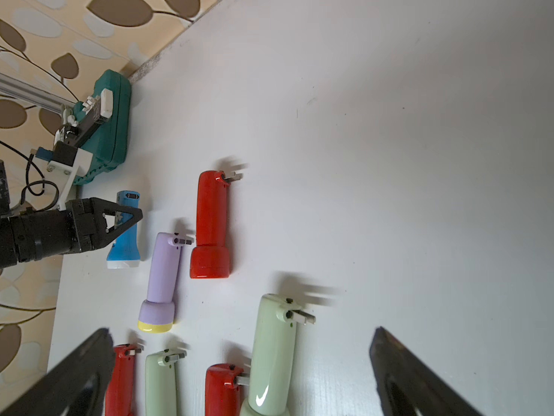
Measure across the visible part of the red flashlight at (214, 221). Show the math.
True size ≈ 11.7 cm
Edge pixels: (208, 277), (220, 171)
Size in the image = √((220 - 208)² + (277 - 171)²) = 107 px
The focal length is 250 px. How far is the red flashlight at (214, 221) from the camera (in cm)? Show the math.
Depth = focal length · true size / size in the image = 250 · 11.7 / 107 = 27.3 cm
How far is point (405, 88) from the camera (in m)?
0.211
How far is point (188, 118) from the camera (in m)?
0.402
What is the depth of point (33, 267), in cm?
66.9
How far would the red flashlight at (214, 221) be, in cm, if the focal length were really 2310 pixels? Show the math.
Depth = focal length · true size / size in the image = 2310 · 11.7 / 107 = 252.6 cm
